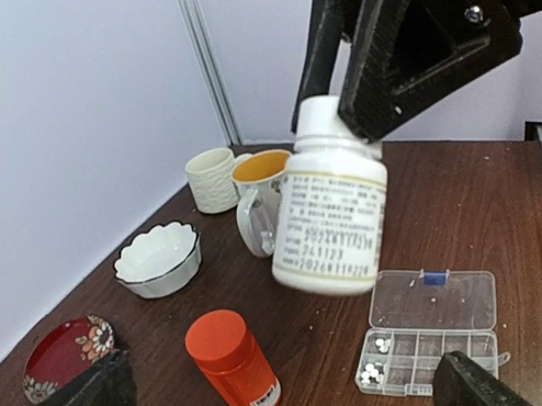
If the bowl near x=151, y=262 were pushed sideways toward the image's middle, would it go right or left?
Right.
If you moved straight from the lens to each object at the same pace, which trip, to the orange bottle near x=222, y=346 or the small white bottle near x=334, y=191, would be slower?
The orange bottle.
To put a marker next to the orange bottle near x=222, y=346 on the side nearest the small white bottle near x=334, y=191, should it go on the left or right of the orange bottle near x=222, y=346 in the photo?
Right.
